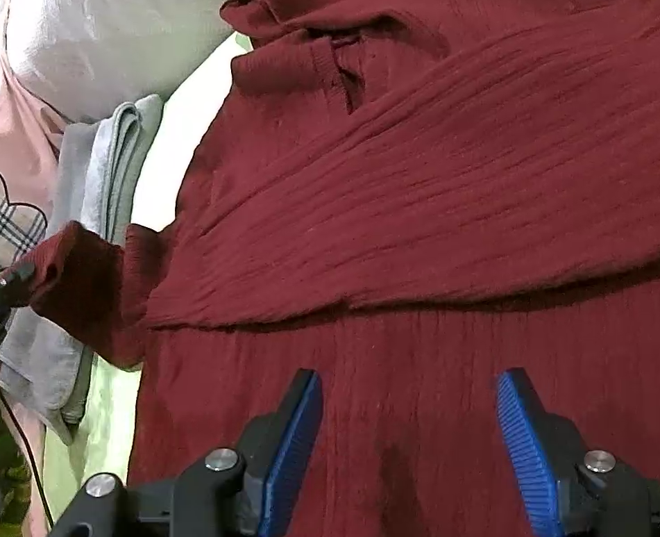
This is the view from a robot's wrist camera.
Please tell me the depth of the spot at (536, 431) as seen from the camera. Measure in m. I'd say 0.082 m.
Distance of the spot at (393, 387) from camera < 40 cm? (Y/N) Y.
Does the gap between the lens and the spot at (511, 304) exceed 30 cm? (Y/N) N.
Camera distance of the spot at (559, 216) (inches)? I'd estimate 5.8 in.
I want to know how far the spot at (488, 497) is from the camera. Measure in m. 0.128 m or so.
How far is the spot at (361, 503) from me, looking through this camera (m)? Approximately 0.162 m.
